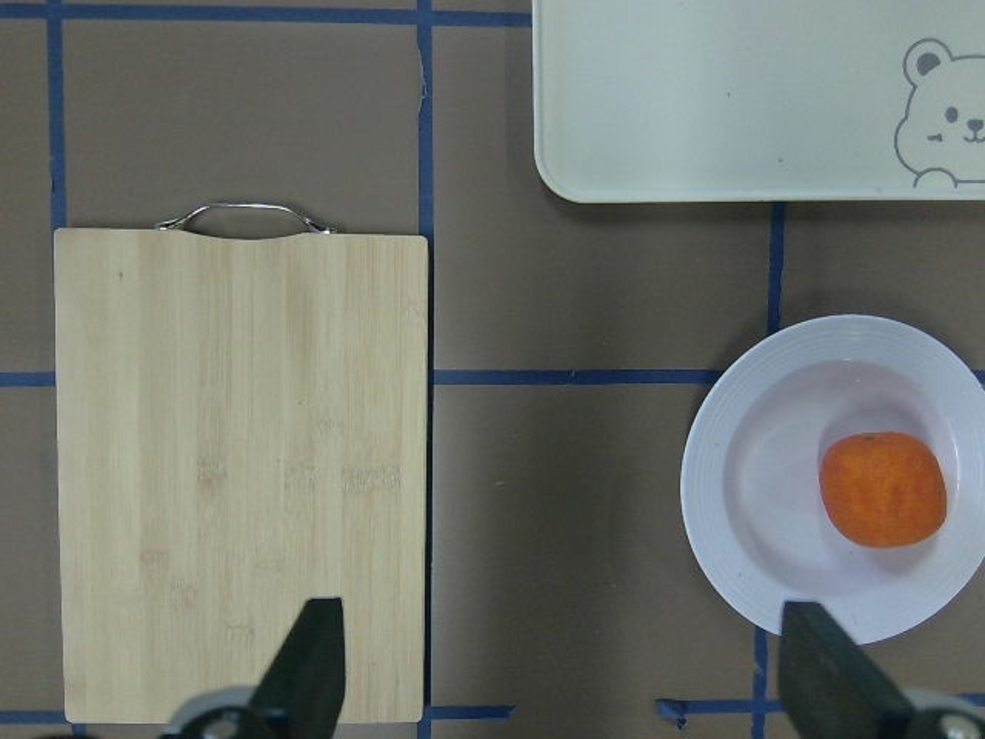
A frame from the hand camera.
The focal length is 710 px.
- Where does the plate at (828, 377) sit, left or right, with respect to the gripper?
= right
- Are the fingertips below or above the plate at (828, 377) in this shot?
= below
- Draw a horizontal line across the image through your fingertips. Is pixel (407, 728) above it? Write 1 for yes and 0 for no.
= 0
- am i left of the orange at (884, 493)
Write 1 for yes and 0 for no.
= 1
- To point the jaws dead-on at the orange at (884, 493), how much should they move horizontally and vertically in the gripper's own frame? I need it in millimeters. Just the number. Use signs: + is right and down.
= [223, 48]
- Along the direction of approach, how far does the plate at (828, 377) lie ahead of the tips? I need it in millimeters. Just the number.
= 324
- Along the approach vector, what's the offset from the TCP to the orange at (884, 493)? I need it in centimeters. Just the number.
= 27
